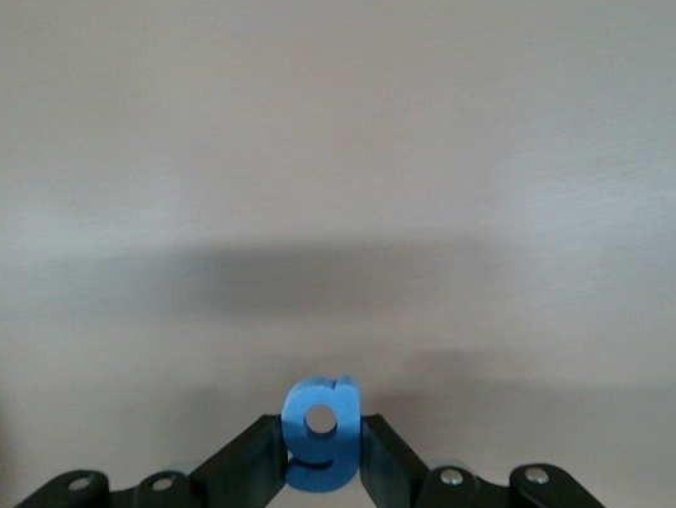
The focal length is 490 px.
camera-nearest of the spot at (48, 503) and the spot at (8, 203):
the spot at (48, 503)
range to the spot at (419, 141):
0.201 metres
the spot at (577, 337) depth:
0.189 metres
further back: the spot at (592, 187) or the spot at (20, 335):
the spot at (20, 335)
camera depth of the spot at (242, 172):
0.215 metres
